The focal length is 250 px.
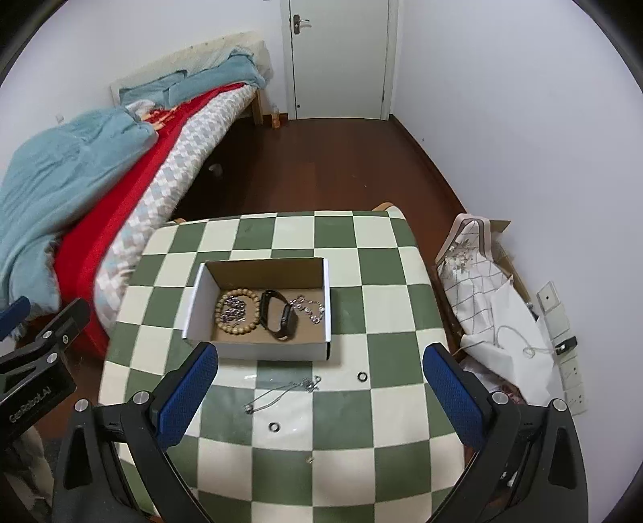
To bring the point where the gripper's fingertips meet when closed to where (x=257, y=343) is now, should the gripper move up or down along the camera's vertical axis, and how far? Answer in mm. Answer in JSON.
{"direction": "down", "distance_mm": 41}

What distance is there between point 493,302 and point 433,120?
122.3 cm

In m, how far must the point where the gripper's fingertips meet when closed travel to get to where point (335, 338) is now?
0.218

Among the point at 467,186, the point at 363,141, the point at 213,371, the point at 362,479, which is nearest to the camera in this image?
the point at 213,371

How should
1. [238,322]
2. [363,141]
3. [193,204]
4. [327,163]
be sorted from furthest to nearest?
[363,141] > [327,163] > [193,204] > [238,322]

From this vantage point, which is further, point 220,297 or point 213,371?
point 220,297

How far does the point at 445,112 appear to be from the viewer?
104.7 cm

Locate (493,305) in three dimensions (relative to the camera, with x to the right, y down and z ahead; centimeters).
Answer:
(53.0, 9.6, 61.8)

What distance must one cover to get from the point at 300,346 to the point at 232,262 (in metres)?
0.154

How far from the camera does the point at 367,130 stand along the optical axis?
1800 mm

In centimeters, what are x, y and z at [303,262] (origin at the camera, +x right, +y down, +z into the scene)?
(-2.3, -1.4, 33.6)

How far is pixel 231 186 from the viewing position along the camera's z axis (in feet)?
4.323

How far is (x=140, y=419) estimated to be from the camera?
52mm

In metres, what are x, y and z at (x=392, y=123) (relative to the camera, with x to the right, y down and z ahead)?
(0.681, -1.398, 1.940)

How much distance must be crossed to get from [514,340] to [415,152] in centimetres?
152.2

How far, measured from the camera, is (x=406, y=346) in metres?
0.327

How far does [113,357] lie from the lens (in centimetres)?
30.3

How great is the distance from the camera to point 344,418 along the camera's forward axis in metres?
0.273

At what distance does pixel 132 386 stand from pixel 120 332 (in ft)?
0.357

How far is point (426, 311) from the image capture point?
358mm

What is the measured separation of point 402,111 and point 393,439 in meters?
2.178

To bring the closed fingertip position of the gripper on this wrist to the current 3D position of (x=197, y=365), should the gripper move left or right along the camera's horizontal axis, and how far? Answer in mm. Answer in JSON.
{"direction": "left", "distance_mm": 51}

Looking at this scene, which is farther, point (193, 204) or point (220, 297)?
point (193, 204)

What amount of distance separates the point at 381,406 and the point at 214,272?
11.86 inches

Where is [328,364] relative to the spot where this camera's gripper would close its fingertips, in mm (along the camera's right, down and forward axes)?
(11, 85, 188)

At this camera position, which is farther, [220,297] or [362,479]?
[220,297]

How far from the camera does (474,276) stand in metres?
0.686
